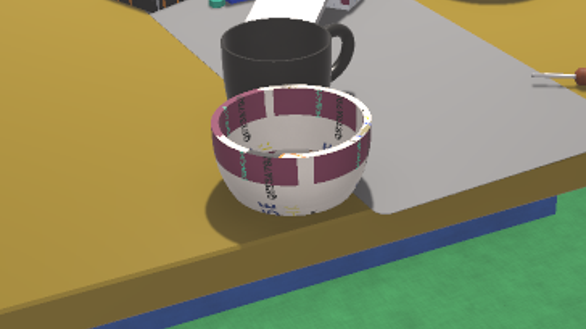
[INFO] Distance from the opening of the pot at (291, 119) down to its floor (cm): 4
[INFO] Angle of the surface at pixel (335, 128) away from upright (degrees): 11
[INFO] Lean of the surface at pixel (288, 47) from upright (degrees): 2
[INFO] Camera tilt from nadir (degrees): 61
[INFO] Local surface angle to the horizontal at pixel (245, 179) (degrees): 81
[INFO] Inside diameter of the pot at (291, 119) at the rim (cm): 9
